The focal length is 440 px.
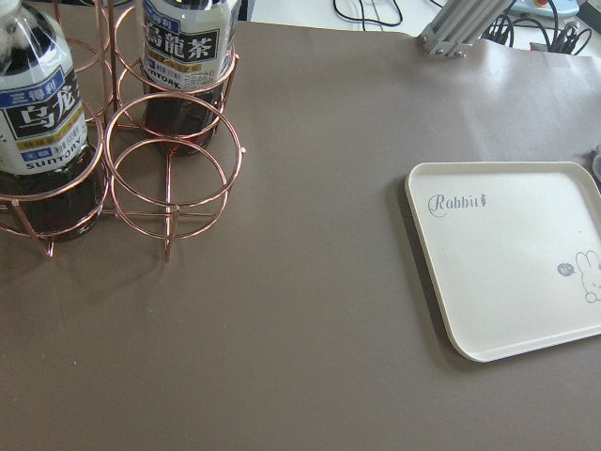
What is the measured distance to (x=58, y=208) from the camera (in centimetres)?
29.4

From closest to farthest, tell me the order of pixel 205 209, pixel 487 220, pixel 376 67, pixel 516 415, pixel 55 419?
pixel 55 419
pixel 205 209
pixel 516 415
pixel 487 220
pixel 376 67

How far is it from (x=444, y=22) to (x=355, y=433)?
0.486 m

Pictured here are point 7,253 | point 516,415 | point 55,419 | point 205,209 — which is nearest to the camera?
point 55,419

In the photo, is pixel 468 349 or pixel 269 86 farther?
pixel 269 86

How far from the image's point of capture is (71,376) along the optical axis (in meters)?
0.320

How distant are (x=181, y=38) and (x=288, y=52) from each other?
0.263m

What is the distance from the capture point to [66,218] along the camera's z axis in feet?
1.005

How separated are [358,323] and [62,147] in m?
0.285

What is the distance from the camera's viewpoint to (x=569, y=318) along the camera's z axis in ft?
1.642

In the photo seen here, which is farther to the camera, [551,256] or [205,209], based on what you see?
[551,256]

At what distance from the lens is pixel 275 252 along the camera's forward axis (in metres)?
0.410

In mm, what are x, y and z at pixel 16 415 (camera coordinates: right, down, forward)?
(-197, 130, 300)

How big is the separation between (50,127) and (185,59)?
0.096 metres

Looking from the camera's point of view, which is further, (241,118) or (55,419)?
(241,118)

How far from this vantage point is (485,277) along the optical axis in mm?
481

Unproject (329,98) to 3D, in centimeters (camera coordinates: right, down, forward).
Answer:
(3.2, -14.9, 50.3)

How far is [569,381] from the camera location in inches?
18.47

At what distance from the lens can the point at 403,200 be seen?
19.05 inches

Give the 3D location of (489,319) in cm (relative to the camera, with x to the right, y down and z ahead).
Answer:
(19.9, 9.7, 46.1)

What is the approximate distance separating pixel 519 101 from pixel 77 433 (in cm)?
65.2

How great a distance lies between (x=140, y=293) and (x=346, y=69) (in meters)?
0.353

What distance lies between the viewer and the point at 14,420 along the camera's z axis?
0.981ft
